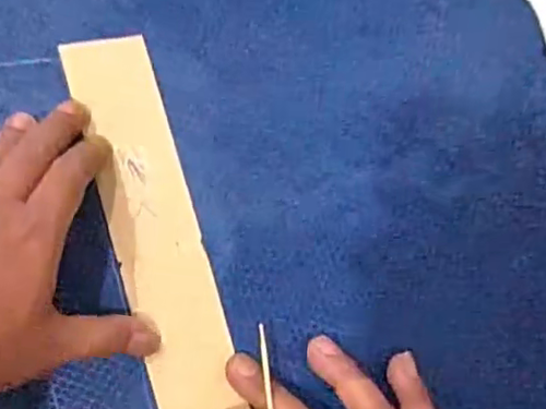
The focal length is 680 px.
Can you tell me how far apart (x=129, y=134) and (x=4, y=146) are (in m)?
0.069

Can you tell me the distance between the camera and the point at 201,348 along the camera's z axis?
1.144 feet

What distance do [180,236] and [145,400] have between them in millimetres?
88

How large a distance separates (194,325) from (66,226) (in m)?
0.090

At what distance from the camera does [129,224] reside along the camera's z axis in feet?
1.161

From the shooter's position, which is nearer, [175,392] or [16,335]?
[16,335]

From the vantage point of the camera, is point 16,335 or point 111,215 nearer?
point 16,335

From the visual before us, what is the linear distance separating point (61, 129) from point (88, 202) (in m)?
0.042

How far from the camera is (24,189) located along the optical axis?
0.295 meters

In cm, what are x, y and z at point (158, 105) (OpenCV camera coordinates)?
(-6.3, -5.3, 36.5)

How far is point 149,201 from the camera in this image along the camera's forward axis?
0.357 m

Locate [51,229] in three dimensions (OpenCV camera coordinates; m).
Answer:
(-0.098, 0.011, 0.288)

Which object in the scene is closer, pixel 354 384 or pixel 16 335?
pixel 16 335

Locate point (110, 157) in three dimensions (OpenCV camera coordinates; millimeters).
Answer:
(-88, -25, 358)

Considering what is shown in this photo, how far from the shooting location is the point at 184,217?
357mm

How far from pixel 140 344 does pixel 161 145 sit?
106mm

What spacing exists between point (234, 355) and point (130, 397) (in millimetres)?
59

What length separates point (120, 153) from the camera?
1.178 feet

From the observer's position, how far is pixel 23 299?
10.54 inches

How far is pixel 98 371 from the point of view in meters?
0.340

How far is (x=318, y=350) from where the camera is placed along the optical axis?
344 millimetres
